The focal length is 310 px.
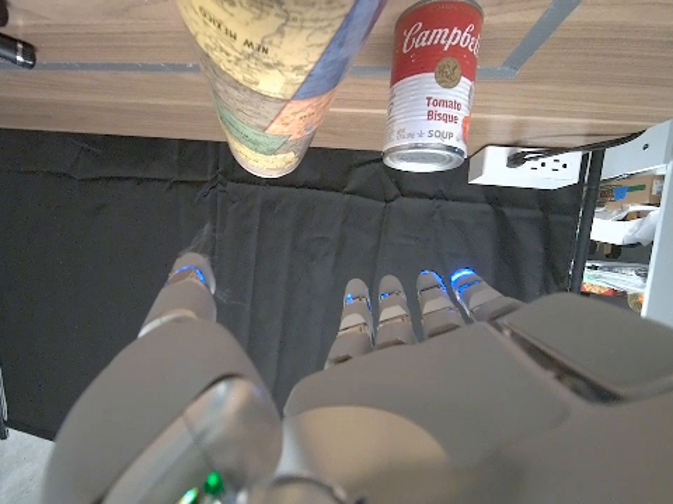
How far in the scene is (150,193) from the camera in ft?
2.44

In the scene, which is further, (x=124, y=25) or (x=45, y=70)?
(x=45, y=70)

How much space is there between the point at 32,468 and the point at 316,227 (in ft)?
4.70

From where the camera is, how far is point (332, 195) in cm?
70.6

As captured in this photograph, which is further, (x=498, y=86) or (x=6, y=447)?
(x=6, y=447)

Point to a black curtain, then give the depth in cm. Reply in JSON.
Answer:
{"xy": [107, 238], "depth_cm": 77.7}

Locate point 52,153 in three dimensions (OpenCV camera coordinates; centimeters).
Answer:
(-74.8, -24.0, 75.5)

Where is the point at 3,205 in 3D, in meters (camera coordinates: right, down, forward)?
(-0.957, -0.125, 0.802)

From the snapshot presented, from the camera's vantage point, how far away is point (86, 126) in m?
0.59

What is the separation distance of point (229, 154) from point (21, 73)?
365 mm

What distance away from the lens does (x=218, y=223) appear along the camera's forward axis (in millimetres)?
738

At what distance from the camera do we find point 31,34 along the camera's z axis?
0.30 meters

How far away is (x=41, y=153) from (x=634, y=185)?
1.99 meters

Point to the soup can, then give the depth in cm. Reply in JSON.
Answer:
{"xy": [431, 84], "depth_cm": 24.2}

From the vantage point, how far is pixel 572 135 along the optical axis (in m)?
0.47

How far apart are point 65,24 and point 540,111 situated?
0.52 m

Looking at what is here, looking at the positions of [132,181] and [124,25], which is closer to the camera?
[124,25]

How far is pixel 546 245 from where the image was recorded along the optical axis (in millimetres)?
680

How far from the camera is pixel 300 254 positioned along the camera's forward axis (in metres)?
0.73
